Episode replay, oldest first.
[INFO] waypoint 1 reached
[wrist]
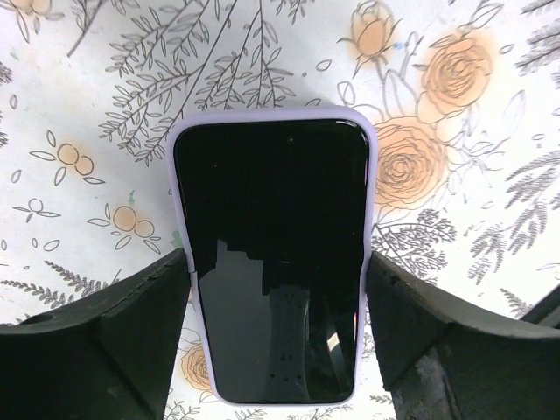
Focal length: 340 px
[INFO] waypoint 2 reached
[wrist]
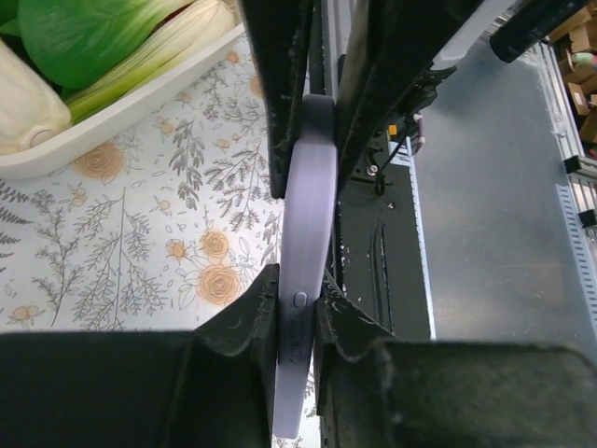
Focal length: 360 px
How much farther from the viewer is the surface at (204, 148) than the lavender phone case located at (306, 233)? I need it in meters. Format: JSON {"result_m": 0.315}
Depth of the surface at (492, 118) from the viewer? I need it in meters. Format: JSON {"result_m": 0.648}
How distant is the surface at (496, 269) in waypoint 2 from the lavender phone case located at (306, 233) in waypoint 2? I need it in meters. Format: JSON {"result_m": 0.530}
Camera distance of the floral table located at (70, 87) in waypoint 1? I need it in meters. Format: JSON {"result_m": 0.139}
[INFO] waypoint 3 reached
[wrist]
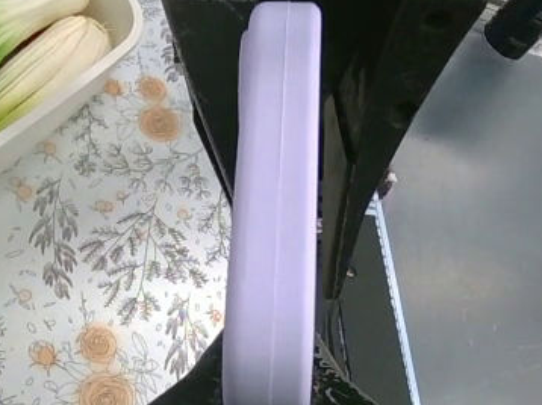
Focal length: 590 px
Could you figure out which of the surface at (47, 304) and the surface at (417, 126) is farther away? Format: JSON {"result": "surface at (417, 126)"}
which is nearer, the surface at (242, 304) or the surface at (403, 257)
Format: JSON {"result": "surface at (242, 304)"}
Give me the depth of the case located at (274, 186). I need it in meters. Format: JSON {"result_m": 0.082}
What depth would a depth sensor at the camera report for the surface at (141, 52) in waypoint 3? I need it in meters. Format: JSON {"result_m": 0.600}
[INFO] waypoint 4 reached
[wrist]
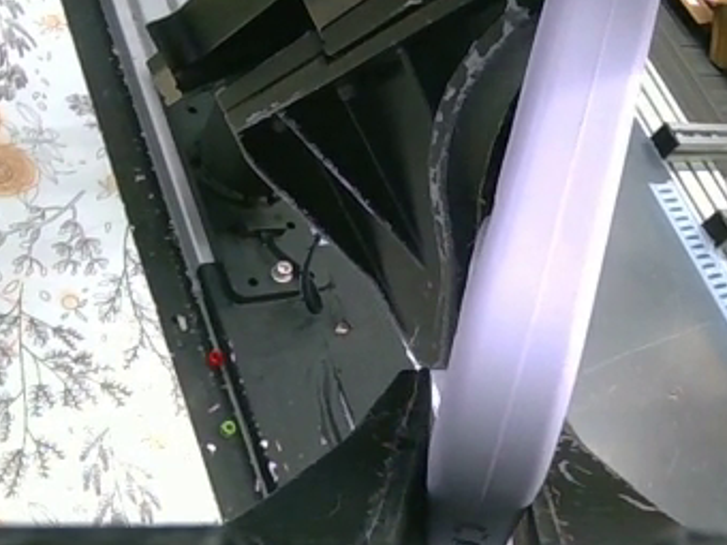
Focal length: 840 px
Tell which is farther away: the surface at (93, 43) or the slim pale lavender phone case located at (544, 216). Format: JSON {"result": "surface at (93, 43)"}
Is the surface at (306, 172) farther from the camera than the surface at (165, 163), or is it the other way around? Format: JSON {"result": "surface at (165, 163)"}
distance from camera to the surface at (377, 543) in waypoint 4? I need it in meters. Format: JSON {"result_m": 0.078}
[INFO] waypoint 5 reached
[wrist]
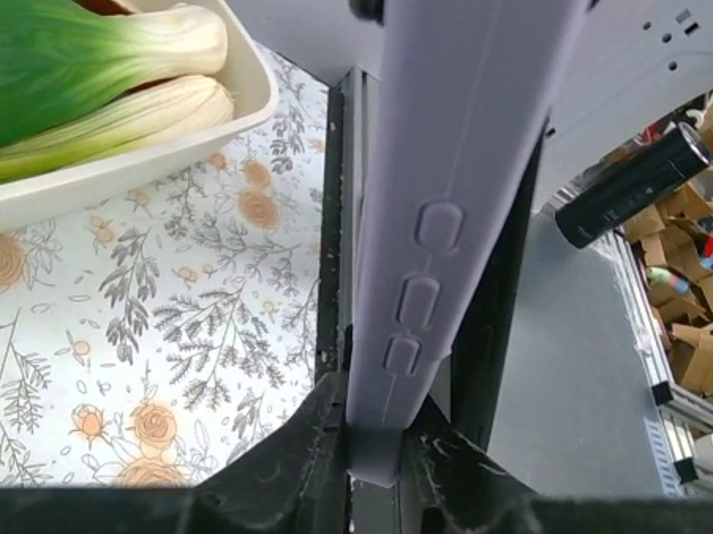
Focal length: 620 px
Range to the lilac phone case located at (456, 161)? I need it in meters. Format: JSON {"result_m": 0.068}
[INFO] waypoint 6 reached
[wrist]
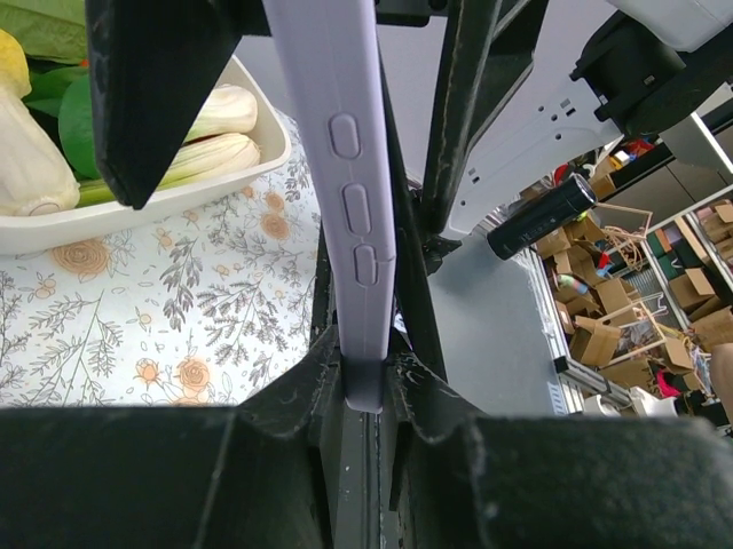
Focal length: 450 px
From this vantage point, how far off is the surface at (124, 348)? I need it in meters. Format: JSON {"result_m": 0.366}
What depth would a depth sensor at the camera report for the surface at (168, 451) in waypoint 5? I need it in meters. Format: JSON {"result_m": 0.376}
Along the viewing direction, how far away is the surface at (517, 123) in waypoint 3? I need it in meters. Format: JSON {"result_m": 0.784}
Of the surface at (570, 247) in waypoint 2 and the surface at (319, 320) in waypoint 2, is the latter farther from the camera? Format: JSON {"result": false}
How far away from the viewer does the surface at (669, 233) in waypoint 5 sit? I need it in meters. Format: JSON {"result_m": 3.351}
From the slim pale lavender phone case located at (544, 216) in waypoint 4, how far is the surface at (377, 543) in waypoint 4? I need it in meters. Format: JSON {"result_m": 0.035}
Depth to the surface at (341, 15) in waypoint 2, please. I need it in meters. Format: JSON {"result_m": 0.572}
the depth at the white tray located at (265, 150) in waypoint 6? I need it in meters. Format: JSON {"result_m": 0.525}
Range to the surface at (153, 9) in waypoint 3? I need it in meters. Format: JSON {"result_m": 0.636}
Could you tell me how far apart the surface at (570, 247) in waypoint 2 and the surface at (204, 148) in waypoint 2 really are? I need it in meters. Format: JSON {"result_m": 0.627}
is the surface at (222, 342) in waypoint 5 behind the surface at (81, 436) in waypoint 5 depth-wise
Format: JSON {"result": true}
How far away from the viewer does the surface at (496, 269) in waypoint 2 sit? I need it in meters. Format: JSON {"result_m": 0.533}
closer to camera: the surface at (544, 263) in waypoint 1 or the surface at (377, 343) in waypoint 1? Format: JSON {"result": "surface at (377, 343) in waypoint 1"}
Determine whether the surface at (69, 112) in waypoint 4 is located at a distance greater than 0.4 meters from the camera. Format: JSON {"result": true}
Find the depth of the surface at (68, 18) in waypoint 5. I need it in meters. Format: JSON {"result_m": 0.399}
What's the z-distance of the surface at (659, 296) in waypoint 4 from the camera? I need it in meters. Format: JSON {"result_m": 0.711}
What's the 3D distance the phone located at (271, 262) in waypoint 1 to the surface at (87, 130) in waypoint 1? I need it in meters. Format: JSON {"result_m": 0.097}
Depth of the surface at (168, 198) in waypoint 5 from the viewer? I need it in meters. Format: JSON {"result_m": 0.486}
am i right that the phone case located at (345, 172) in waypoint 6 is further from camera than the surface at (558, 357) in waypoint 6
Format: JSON {"result": false}
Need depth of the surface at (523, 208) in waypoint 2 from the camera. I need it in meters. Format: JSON {"result_m": 0.603}
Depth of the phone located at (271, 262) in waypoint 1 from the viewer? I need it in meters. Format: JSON {"result_m": 0.138}
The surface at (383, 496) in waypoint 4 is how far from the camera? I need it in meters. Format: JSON {"result_m": 0.090}
